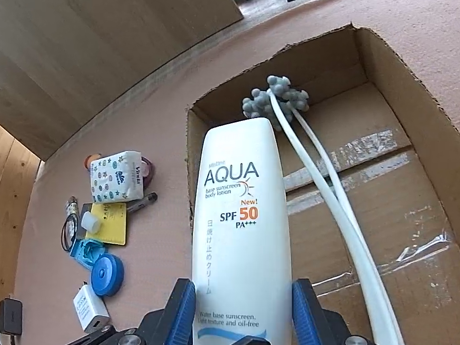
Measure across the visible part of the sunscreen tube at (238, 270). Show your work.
True size ~ 4.2 cm
Edges: (192, 271), (290, 270)
Size in the image = sqrt((290 - 192)**2 + (271 - 270)**2) = 98 px
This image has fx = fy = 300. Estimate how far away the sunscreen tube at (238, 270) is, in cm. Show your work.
Depth = focal length * true size / size in the image = 300 * 4.2 / 98 = 12.9 cm
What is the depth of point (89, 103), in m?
0.489
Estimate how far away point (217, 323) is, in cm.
11.3
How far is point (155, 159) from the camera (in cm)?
34.9
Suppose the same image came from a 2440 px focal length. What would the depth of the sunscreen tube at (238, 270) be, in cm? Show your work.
Depth = focal length * true size / size in the image = 2440 * 4.2 / 98 = 104.6 cm
